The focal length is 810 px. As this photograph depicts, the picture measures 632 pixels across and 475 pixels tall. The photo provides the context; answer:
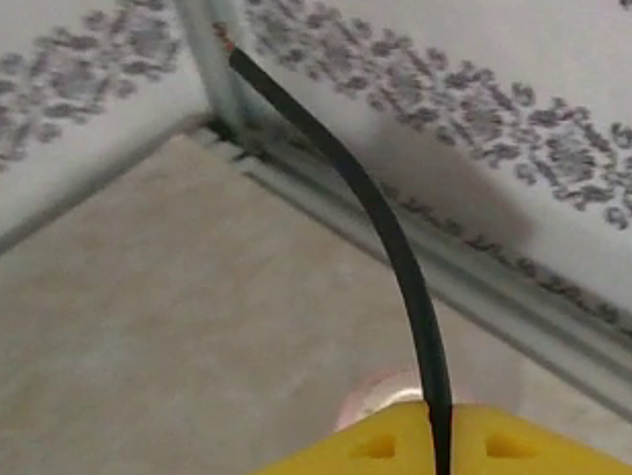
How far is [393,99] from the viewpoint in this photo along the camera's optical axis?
495mm

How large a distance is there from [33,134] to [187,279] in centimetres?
15.4

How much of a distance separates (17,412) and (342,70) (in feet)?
0.88

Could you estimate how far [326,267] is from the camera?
0.48 meters

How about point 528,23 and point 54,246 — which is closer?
point 528,23

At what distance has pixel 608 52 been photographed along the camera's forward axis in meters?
0.34

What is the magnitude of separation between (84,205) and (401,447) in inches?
20.20

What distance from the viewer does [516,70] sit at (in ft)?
1.29

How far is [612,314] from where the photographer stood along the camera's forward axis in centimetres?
45.5

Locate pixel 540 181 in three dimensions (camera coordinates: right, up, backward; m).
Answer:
(0.124, 0.031, -0.433)

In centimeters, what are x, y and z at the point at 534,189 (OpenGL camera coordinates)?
(12.3, 2.7, -44.2)

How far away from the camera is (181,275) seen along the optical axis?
1.654 feet

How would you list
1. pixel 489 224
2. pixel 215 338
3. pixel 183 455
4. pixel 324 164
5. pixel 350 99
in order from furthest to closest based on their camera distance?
pixel 324 164, pixel 350 99, pixel 489 224, pixel 215 338, pixel 183 455

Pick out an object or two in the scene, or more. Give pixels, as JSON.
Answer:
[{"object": "thin black wire", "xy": [381, 220]}]

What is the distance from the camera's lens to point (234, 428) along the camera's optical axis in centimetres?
42.2

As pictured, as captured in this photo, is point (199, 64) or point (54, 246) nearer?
point (54, 246)

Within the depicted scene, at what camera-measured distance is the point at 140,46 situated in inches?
22.61

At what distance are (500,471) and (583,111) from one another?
330 mm
